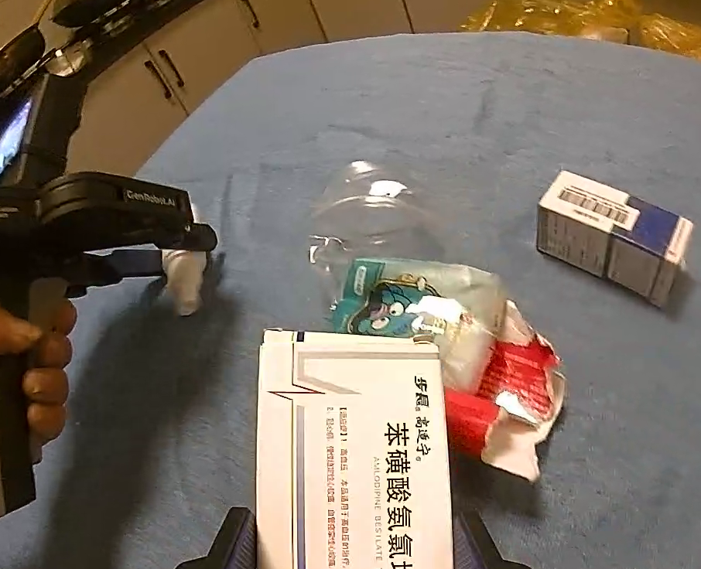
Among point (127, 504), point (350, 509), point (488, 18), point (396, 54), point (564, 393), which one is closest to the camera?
point (350, 509)

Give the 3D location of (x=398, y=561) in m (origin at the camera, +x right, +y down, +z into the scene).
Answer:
(0.012, 0.069, 0.105)

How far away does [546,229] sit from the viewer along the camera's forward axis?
0.763 ft

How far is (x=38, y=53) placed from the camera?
3.185 feet

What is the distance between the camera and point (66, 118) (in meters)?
0.204

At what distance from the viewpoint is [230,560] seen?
9.0 cm

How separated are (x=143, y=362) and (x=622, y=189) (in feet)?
1.061

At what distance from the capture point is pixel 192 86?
123.4cm

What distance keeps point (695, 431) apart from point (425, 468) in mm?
140

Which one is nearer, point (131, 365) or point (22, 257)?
point (22, 257)

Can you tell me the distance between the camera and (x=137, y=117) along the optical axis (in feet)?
3.586

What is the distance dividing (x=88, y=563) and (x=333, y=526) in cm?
18.7

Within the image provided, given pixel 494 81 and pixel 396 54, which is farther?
pixel 396 54

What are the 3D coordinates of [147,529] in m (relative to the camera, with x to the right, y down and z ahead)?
(-0.106, 0.120, 0.203)

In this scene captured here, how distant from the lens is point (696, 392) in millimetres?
172

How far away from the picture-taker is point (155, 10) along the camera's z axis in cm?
113.4

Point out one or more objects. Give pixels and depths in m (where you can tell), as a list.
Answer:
- teal wrapper (405, 304): 0.215 m
- torn red wrapper (505, 397)
- blue-and-white box (613, 235): 0.202 m
- clear plastic bag (366, 212)
- flattened white medicine box (360, 498): 0.112 m
- bottle (188, 281): 0.290 m

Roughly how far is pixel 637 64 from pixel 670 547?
1.396ft
